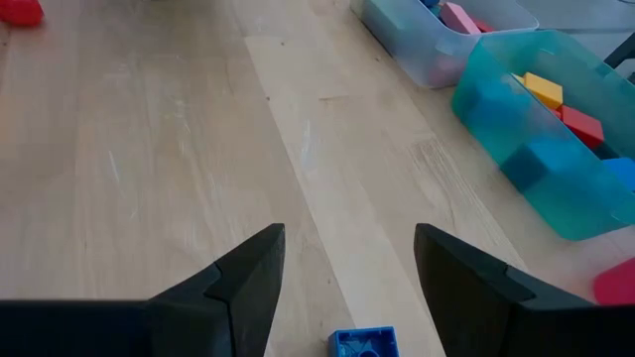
How should the TCP move vertically in its camera image, up or down, to point straight at the small blue block at (364, 342)? down
How far is it, along the gripper's heading, from the fingertips to the teal bin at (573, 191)? Spell it out. twelve centimetres
To aim the TCP right at the yellow block at (546, 89), is that up or down in the image? up
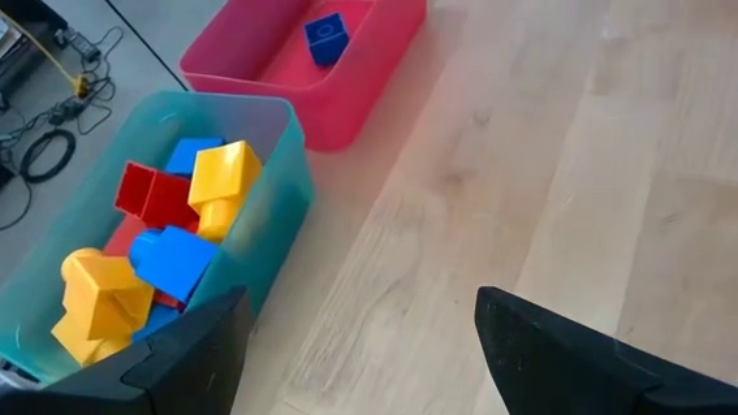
How should the TCP move vertically in its camera image, up or down, to point straight at the small blue cube at (326, 31)? up
How far is it, along the gripper's heading, from the fingertips to the small blue cube at (326, 31)? Spell it out. twenty-nine centimetres
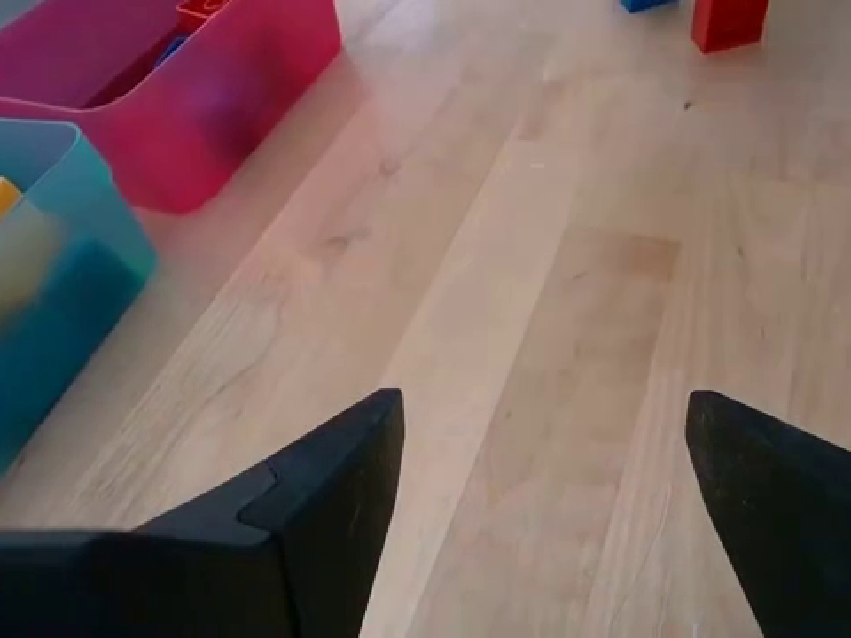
How should the TCP move vertically in its camera image, up or down, to point straight at the red cube at (741, 27)? up
How far is it, along the gripper's heading, from the fingertips to the red cube at (741, 27)? Spell it out. twenty-four centimetres
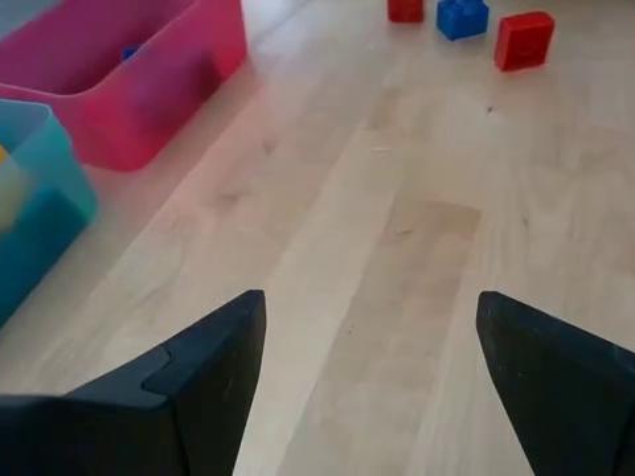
How should the TCP move vertically in its camera image, up or down, to point straight at the red cube at (527, 28)? up
How far is it, along the gripper's heading, from the fingertips to the red cube at (527, 28)? Spell it out. twenty-three centimetres
